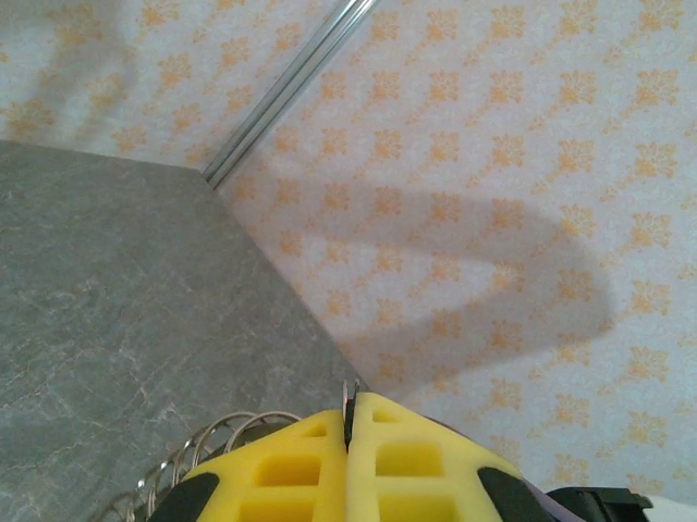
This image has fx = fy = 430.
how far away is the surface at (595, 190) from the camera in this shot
60.1 cm
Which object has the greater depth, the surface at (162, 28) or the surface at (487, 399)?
the surface at (487, 399)
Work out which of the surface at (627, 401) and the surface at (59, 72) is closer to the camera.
the surface at (59, 72)
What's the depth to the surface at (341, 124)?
73.4 cm
